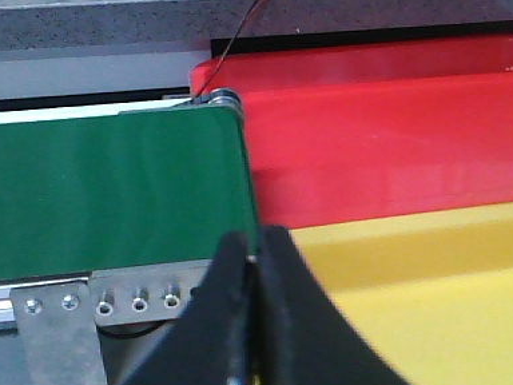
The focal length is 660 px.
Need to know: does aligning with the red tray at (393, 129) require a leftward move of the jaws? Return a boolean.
False
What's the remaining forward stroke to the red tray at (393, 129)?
392 mm.
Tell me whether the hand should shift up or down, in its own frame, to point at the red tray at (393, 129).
Down.
